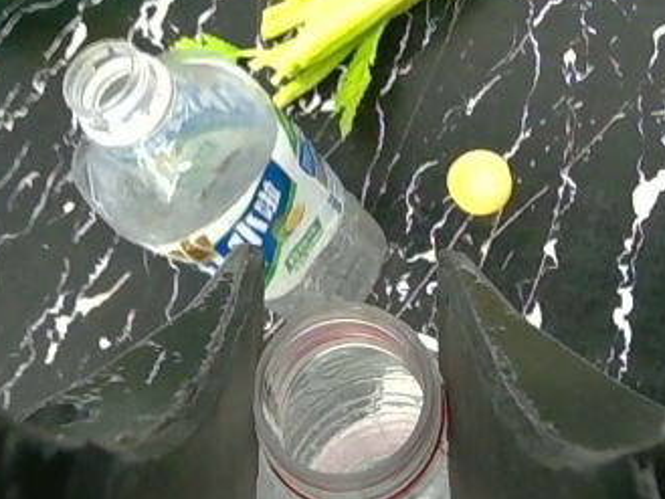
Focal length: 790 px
how far away is the spot at [478, 164] from the camera in this shot
=> The depth is 383 mm.
I'm checking: the spot at [581, 344] further than 200 mm from the camera?
=> yes
How far away does the spot at [441, 398] sit from the point where this was shot?
=> That's 141 mm.
Calculate the distance from the spot at [552, 421] to the spot at [191, 227].
=> Looks like 200 mm.
